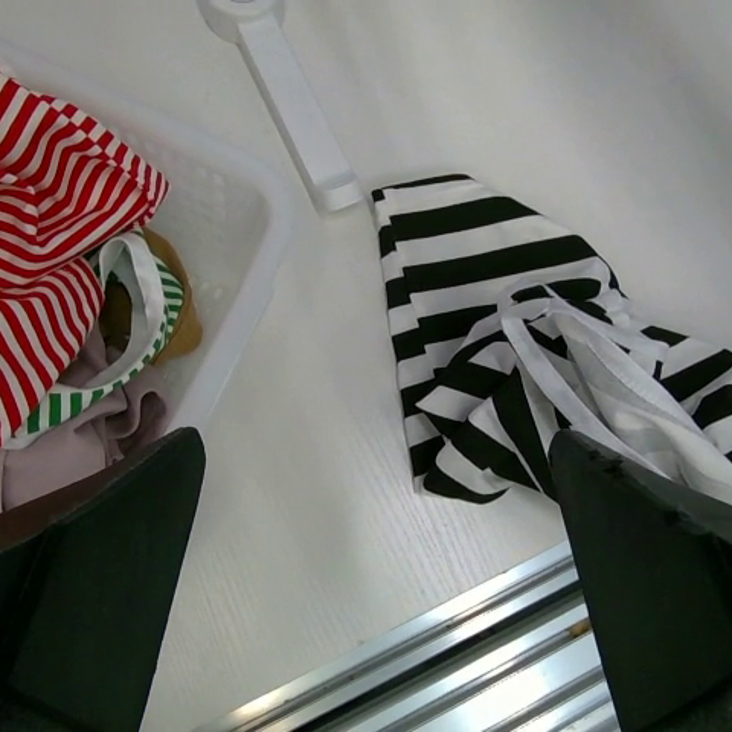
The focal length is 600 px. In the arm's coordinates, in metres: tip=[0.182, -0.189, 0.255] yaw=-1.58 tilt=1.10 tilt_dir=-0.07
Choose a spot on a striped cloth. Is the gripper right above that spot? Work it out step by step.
Striped cloth: at (16, 182)
Going straight down, the gripper lands at: (338, 486)
Gap right in the picture ≈ -0.160 m
Gap up in the picture ≈ 0.131 m
Picture right, in the arm's axes = (cos(yaw), sin(yaw)) = (cos(-1.58), sin(-1.58)) = (-0.009, -1.000)
Picture up, in the arm's axes = (-sin(yaw), cos(yaw)) = (1.000, -0.009)
Move = gap right · picture right + gap up · picture up = -0.160 · (-0.009, -1.000) + 0.131 · (1.000, -0.009) = (0.132, 0.159) m
Target = tip + move = (0.182, -0.189) + (0.132, 0.159) = (0.314, -0.030) m
Length of the move = √(0.132² + 0.159²) = 0.207 m
Lined up (within 0.02 m)? 0.207 ≥ 0.02, so no
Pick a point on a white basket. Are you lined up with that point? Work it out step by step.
White basket: at (226, 212)
Going straight down, the gripper lands at: (338, 486)
Gap right in the picture ≈ -0.072 m
Gap up in the picture ≈ 0.151 m
Picture right, in the arm's axes = (cos(yaw), sin(yaw)) = (cos(-1.58), sin(-1.58)) = (-0.009, -1.000)
Picture up, in the arm's axes = (-sin(yaw), cos(yaw)) = (1.000, -0.009)
Move = gap right · picture right + gap up · picture up = -0.072 · (-0.009, -1.000) + 0.151 · (1.000, -0.009) = (0.152, 0.071) m
Target = tip + move = (0.182, -0.189) + (0.152, 0.071) = (0.334, -0.118) m
Length of the move = √(0.152² + 0.071²) = 0.168 m
Lined up (within 0.02 m)? 0.168 ≥ 0.02, so no
